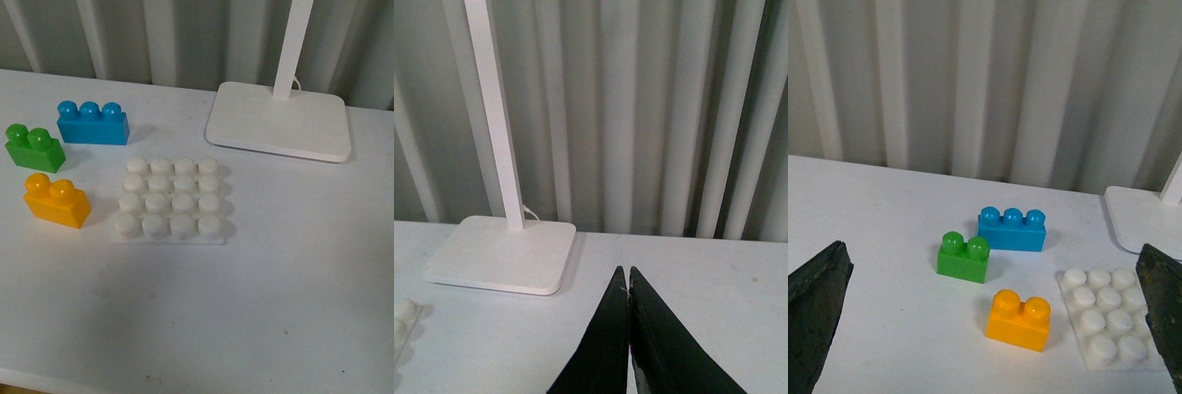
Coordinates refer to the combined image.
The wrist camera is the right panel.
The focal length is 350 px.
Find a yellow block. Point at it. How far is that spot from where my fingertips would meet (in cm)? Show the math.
Where the fingertips would meet: at (992, 253), depth ~ 10.2 cm
Yellow block: at (1018, 320), depth ~ 36.3 cm
Ahead = object depth - fingertip depth = 36.3 - 10.2 = 26.1 cm
Right of the fingertips ~ 5.5 cm
Down from the fingertips ~ 11.8 cm
Straight-line distance = sqrt(ahead**2 + right**2 + down**2) = sqrt(26.1**2 + 5.5**2 + 11.8**2) = 29.2 cm
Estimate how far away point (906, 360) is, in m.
0.360
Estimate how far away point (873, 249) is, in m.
0.496
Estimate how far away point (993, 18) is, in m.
0.548
